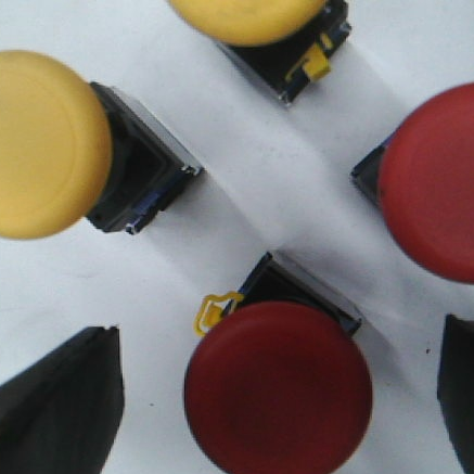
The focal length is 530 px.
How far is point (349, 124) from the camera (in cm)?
17.5
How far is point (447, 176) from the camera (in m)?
0.102
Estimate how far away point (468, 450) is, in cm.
10.1
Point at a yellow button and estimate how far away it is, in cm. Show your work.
Position in the image: (22, 145)
Opposite edges: (21, 51), (21, 238)
Size in pixels = 238 - 51 = 187 px
True size: about 3.7 cm
Depth = focal length * true size / size in pixels = 530 * 3.7 / 187 = 10.5 cm
